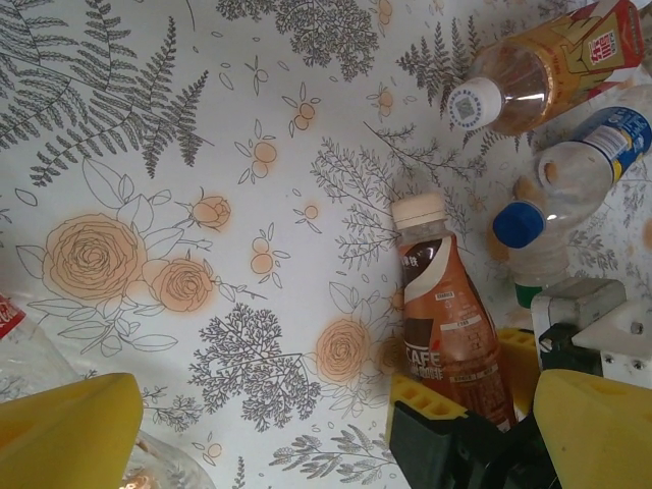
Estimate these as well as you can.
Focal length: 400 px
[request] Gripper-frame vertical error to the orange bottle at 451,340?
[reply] 0.080 meters down
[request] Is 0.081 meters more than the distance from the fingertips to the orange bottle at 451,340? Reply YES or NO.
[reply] NO
